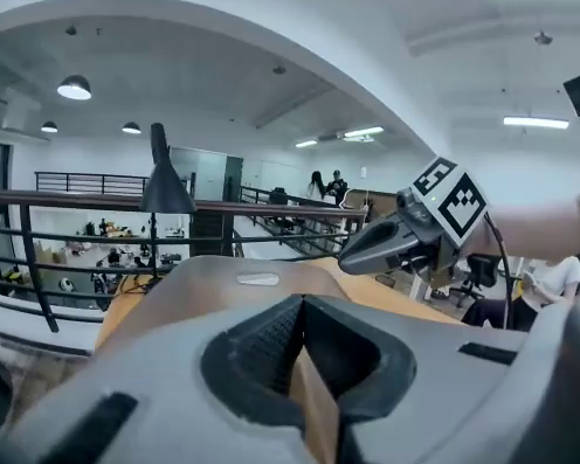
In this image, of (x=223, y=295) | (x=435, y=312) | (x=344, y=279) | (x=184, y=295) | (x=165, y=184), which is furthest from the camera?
(x=344, y=279)

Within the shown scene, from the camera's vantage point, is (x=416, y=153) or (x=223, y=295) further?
(x=416, y=153)

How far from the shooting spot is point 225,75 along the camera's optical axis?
2.75m

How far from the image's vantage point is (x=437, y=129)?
2.34 meters

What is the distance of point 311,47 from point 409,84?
186.8 centimetres

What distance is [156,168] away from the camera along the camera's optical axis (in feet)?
1.16

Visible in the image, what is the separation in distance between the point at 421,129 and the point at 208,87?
458.9cm

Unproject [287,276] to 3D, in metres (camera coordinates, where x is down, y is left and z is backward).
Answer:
(0.084, 0.006, -0.332)

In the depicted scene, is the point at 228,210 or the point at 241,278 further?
the point at 228,210

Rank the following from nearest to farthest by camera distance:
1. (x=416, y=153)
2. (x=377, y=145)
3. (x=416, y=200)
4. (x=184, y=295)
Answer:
1. (x=416, y=200)
2. (x=184, y=295)
3. (x=416, y=153)
4. (x=377, y=145)

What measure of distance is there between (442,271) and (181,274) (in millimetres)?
368

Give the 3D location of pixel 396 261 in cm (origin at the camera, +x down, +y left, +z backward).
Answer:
(3.4, -11.4, -17.2)

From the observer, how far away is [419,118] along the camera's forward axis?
1860mm

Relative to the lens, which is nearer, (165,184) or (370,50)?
(165,184)

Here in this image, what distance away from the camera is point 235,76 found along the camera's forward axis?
280.7cm

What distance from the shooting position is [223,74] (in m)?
2.71

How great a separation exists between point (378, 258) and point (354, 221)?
1652mm

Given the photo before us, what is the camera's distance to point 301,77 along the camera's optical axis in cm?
270.7

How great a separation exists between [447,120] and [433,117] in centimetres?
108.0

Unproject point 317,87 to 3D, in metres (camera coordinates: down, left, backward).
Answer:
(-3.029, -0.554, -2.936)

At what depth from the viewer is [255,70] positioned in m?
2.60

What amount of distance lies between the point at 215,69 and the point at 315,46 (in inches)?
119.84

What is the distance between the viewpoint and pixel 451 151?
2.95 metres
